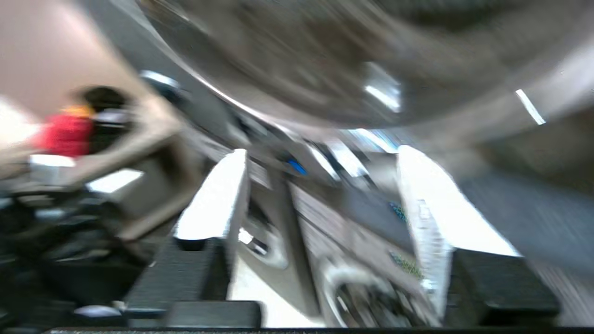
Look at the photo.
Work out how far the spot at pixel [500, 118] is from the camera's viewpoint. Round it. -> ~31 centimetres.
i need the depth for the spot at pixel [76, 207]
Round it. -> ~52 centimetres.
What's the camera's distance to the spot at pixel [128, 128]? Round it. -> ~138 centimetres.
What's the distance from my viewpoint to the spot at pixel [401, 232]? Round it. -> ~52 centimetres.
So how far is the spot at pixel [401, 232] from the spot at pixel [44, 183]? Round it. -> ~60 centimetres.
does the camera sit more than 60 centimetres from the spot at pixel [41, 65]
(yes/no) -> Yes.
